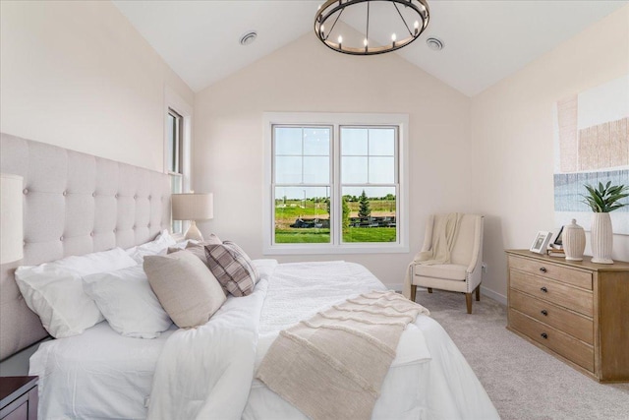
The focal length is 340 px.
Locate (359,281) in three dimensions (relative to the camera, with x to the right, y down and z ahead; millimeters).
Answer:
(310, 498, 2348)

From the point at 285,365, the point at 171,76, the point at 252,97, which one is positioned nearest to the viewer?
the point at 285,365

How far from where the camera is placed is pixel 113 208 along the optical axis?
2.16 m

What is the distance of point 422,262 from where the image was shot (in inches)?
153

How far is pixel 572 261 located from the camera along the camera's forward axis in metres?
2.51

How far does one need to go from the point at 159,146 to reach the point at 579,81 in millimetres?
3772

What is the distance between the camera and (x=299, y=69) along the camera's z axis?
434 centimetres

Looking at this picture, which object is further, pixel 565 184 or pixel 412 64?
pixel 412 64

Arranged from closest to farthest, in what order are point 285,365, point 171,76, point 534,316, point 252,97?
point 285,365 → point 534,316 → point 171,76 → point 252,97

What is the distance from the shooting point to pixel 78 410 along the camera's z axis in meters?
1.32

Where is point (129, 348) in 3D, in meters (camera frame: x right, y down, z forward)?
(-0.77, 0.57, 1.40)

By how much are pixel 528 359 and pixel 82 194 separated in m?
3.16

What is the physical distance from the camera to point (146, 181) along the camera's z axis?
8.80 feet

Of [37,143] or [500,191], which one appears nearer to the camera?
[37,143]

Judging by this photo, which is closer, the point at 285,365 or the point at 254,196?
the point at 285,365

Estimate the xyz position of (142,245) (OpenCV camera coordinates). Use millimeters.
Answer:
(-1227, 253, 2420)

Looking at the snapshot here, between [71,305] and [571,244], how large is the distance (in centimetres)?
318

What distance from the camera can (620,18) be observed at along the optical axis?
251 cm

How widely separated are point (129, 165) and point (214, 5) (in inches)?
63.9

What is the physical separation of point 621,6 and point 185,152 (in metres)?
4.21

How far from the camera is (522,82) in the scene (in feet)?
11.7

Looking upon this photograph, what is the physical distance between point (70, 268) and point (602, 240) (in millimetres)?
3252

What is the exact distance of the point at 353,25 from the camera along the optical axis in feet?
14.2
